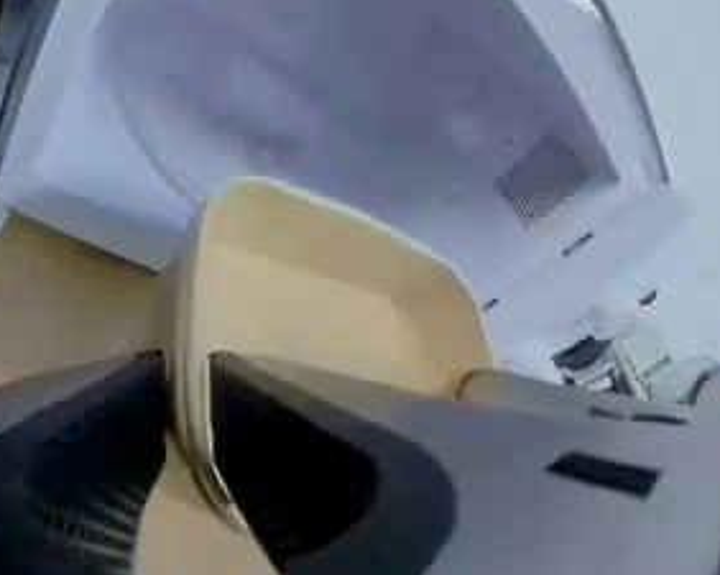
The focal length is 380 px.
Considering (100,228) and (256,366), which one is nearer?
(256,366)

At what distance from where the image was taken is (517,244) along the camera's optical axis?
29.7 centimetres

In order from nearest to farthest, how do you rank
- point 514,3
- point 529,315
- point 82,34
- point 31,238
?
point 82,34
point 514,3
point 31,238
point 529,315

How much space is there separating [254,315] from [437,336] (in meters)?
0.100

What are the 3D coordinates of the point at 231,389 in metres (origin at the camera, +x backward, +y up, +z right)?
(-0.102, -0.028, -0.032)

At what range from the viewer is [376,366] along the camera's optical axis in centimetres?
20.4

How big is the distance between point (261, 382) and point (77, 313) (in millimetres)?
144

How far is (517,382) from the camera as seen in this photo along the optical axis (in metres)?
0.211

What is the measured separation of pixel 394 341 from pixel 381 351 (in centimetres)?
1.1

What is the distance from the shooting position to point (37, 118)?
0.339 ft

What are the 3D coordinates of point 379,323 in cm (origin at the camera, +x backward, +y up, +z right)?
(-21.3, -1.8, 1.0)

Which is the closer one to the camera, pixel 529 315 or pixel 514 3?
pixel 514 3

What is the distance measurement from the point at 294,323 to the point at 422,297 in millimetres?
76

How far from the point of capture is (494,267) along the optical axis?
30.8 cm

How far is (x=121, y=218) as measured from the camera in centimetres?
17.5

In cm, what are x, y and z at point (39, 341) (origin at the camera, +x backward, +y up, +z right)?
(-15.2, -3.8, -15.0)

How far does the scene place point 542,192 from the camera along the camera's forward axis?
11.64 inches

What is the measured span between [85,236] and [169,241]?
0.048 metres

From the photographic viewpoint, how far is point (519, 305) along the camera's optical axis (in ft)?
1.047

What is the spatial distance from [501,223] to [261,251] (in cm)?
21.3

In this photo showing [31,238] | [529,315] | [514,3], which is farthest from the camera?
[529,315]

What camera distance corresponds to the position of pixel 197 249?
0.370ft
